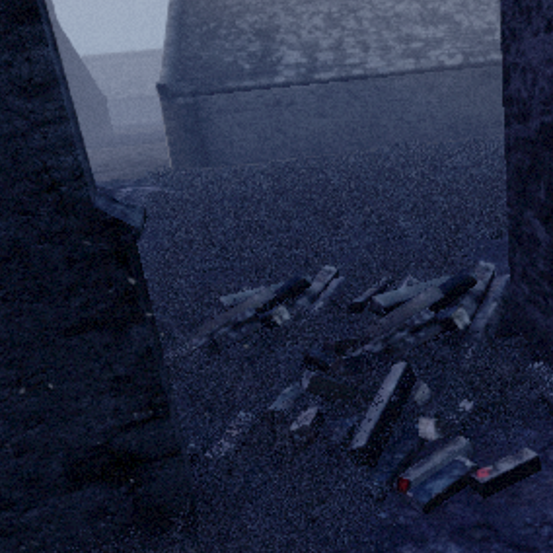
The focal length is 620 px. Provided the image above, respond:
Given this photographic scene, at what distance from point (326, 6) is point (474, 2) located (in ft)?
20.4

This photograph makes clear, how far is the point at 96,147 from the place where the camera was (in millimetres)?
43310

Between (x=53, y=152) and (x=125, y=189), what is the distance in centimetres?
1704

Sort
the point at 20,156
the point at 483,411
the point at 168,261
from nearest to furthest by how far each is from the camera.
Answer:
1. the point at 20,156
2. the point at 483,411
3. the point at 168,261

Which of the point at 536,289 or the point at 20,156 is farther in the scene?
the point at 536,289

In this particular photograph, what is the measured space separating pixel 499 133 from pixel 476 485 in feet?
73.9

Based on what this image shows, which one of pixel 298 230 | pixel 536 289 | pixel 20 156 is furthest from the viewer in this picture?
pixel 298 230

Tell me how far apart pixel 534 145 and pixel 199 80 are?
69.0 ft

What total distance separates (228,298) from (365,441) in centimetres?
340

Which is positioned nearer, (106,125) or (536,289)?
(536,289)

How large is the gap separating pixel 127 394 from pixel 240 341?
3.07 meters

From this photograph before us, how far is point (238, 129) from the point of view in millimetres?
24668

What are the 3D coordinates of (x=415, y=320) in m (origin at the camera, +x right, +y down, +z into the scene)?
(1.35, 0.41, 5.82)

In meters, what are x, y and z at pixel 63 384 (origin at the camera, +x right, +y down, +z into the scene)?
(-1.10, 0.57, 3.57)

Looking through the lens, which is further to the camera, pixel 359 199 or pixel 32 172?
pixel 359 199

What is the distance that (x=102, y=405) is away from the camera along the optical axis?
365cm

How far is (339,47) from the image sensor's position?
24435mm

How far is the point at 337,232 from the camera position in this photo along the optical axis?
10425 millimetres

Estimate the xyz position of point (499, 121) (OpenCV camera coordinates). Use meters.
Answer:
(9.06, -6.30, 23.95)

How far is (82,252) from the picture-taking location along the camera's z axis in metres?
3.40

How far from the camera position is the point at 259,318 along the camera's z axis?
689 centimetres

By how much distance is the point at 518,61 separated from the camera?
5.15 metres

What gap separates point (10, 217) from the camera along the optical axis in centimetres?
328
